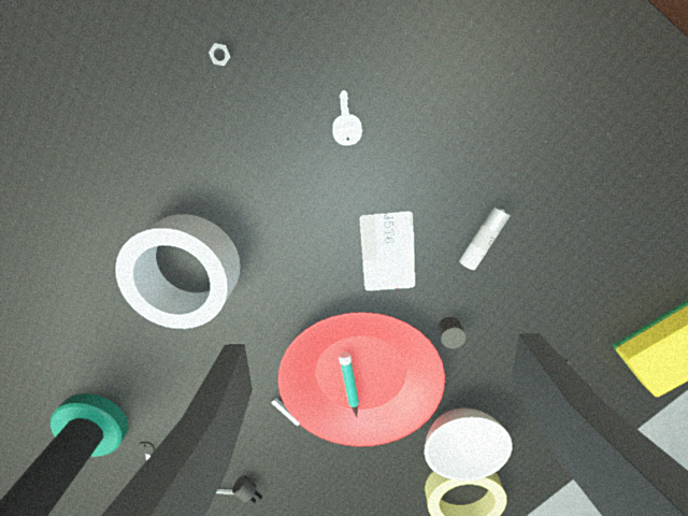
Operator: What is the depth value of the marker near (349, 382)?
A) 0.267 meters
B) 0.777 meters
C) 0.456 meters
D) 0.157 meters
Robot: C
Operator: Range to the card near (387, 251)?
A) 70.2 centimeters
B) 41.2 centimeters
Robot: B
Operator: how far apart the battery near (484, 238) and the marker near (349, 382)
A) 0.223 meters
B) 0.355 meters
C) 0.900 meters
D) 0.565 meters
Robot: A
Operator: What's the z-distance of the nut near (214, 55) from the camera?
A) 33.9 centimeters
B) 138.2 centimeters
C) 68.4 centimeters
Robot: A
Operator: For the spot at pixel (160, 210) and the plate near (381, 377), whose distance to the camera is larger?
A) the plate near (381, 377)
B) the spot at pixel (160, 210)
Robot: A
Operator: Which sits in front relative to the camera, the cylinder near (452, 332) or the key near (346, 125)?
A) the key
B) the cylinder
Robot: A
